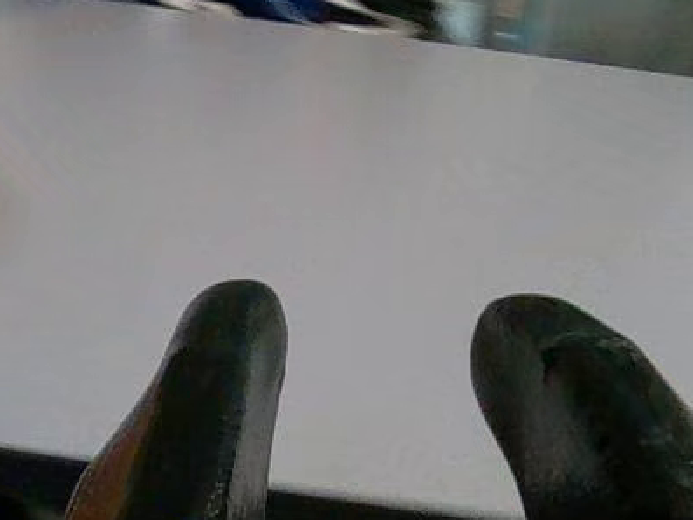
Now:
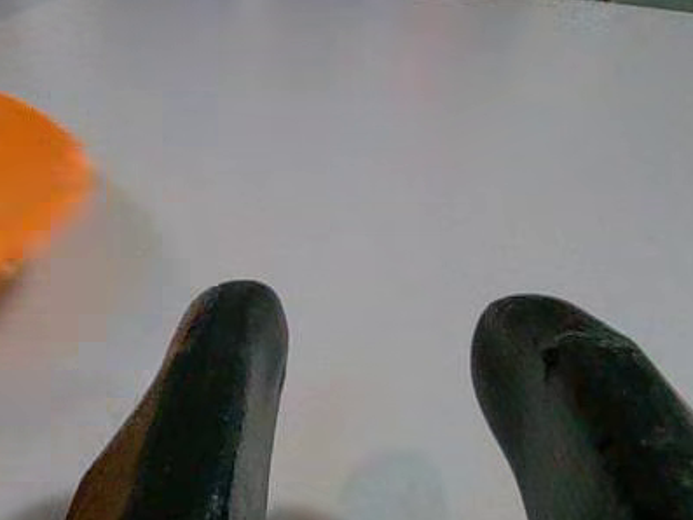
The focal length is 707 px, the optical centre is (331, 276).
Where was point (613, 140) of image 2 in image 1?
[350, 125]
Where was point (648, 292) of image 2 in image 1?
[283, 199]
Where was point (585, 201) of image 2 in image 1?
[288, 155]
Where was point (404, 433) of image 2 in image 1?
[53, 247]
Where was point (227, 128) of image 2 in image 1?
[45, 108]
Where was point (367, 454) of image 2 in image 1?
[24, 254]
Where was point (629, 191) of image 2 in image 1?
[329, 151]
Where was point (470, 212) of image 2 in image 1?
[193, 157]
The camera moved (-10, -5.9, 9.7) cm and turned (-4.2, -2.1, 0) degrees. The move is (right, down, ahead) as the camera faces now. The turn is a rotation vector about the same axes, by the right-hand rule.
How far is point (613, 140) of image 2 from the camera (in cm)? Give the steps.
In image 1: (350, 125)
Lens distortion: small
With the camera's turn undone = (350, 125) rotated by (4.2, 2.1, 0) degrees = (377, 70)
Parallax in x = 377 − 613 = -236 px
Pixels from centre = 377 − 331 = 46 px
Depth = (focal length × move right − pixels from centre × move ahead) ÷ parallax = (707 × (-10) − 46 × 9.7) ÷ (-236) = (-7070 − 446.2) ÷ (-236) = -7516.2 ÷ (-236) = 31.8 cm
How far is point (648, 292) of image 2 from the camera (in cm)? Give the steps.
In image 1: (283, 199)
Lens distortion: small
With the camera's turn undone = (283, 199) rotated by (4.2, 2.1, 0) degrees = (309, 146)
Parallax in x = 309 − 648 = -339 px
Pixels from centre = 309 − 331 = -22 px
Depth = (focal length × move right − pixels from centre × move ahead) ÷ parallax = (707 × (-10) − (-22) × 9.7) ÷ (-339) = (-7070 − (-213.4)) ÷ (-339) = -6856.6 ÷ (-339) = 20.2 cm
